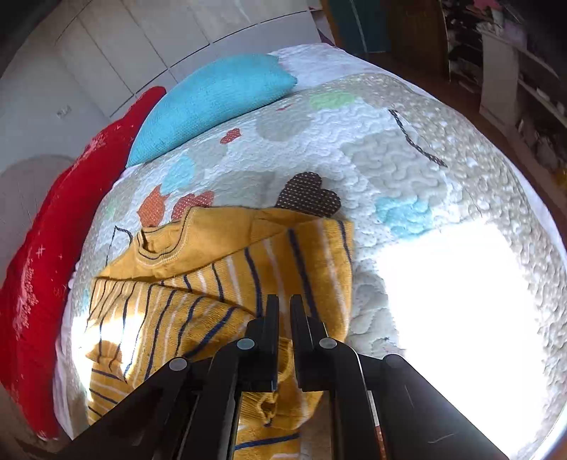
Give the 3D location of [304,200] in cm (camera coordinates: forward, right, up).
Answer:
(22.9, 2.7, 4.6)

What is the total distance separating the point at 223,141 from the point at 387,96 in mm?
291

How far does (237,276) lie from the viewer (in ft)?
0.606

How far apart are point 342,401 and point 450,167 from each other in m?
0.243

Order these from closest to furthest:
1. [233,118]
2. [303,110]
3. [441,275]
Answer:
[441,275], [303,110], [233,118]

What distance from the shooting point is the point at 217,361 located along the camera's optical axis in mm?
67

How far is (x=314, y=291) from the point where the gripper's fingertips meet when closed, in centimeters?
3.4

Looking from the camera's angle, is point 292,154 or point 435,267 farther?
point 292,154

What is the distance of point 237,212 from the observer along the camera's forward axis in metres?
0.230

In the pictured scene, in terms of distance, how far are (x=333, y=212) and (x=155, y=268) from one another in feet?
0.752

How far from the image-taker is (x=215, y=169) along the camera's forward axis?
0.321m

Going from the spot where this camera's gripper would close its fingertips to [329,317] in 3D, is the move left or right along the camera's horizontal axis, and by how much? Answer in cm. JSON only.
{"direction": "right", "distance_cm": 3.3}

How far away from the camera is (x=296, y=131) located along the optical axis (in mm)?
286

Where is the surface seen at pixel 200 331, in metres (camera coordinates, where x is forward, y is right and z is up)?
(0.166, -0.068, -0.075)

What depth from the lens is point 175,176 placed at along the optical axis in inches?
14.41

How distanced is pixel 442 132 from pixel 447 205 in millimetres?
113

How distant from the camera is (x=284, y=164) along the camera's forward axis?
0.266 metres

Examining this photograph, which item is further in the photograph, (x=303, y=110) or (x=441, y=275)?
(x=303, y=110)

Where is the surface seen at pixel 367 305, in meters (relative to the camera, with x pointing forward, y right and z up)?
(0.154, 0.067, -0.048)

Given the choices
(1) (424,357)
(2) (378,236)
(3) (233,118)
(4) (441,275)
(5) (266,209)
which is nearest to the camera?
(1) (424,357)

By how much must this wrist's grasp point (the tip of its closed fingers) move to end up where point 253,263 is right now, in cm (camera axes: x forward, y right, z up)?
(5.3, -2.3, 2.0)

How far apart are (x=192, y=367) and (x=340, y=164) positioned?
237 mm

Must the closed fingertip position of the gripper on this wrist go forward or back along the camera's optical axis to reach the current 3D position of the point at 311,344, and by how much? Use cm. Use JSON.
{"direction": "back", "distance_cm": 4.9}

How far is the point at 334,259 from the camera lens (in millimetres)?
158

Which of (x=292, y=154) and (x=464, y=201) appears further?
(x=292, y=154)

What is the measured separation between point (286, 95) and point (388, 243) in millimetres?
380

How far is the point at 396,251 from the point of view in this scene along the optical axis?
164 mm
